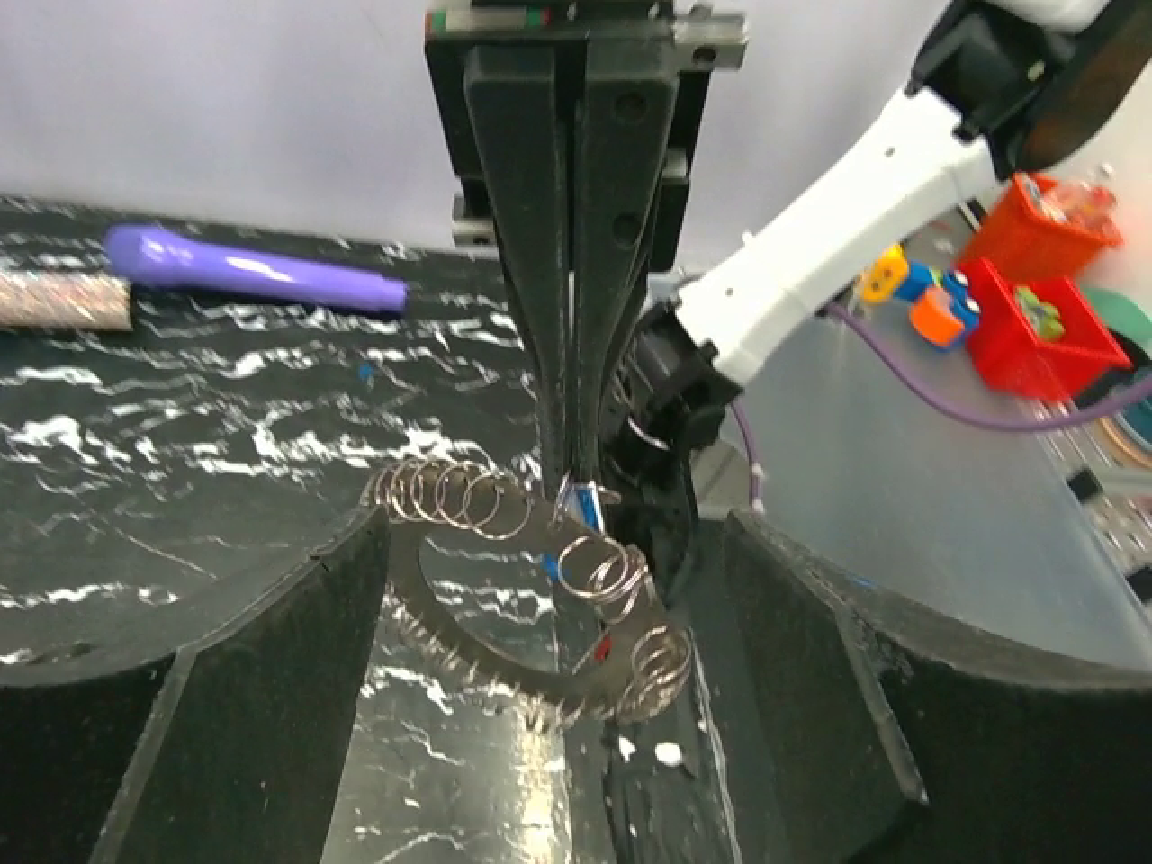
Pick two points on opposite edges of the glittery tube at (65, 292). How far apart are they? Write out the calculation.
Real span ≈ 4.0 cm
Opposite edges: (64, 327), (66, 273)
Span in pixels = √((66 - 64)² + (327 - 273)²) = 54 px
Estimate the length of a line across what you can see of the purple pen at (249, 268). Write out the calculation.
Real span ≈ 23.5 cm
Opposite edges: (106, 251), (407, 288)
Span in pixels = √((407 - 106)² + (288 - 251)²) = 303 px
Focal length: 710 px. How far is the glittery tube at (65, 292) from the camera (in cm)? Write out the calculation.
Distance = focal length · real span / span in pixels = 710 · 4.0 / 54 = 52.6 cm
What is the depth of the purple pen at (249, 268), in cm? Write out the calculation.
Distance = focal length · real span / span in pixels = 710 · 23.5 / 303 = 55.1 cm
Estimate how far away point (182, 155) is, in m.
0.628
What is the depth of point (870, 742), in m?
0.080
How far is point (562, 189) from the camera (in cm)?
18.5
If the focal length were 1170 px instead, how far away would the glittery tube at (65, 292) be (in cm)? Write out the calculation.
Distance = focal length · real span / span in pixels = 1170 · 4.0 / 54 = 86.7 cm
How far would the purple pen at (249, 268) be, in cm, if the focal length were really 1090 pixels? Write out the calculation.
Distance = focal length · real span / span in pixels = 1090 · 23.5 / 303 = 84.5 cm
